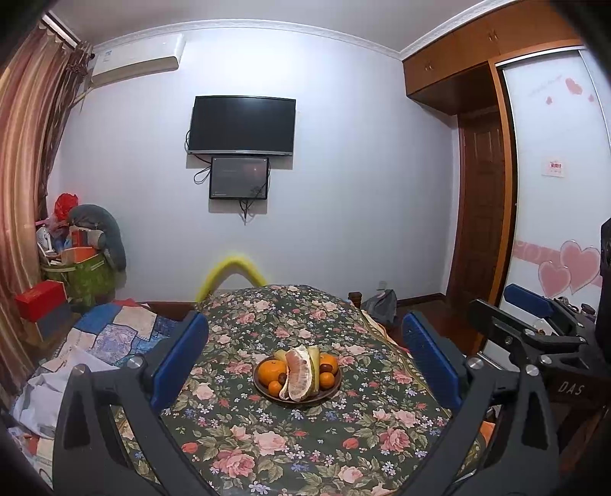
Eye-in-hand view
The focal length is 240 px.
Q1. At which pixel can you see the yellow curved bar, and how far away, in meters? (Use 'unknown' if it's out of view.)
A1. (x=233, y=262), 1.61 metres

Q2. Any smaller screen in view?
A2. Yes

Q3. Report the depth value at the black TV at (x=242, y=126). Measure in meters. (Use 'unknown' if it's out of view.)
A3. Roughly 1.41 metres

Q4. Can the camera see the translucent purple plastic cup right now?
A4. No

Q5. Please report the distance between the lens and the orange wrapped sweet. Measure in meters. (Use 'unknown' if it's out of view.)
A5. unknown

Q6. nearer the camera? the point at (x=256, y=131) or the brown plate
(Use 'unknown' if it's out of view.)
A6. The brown plate

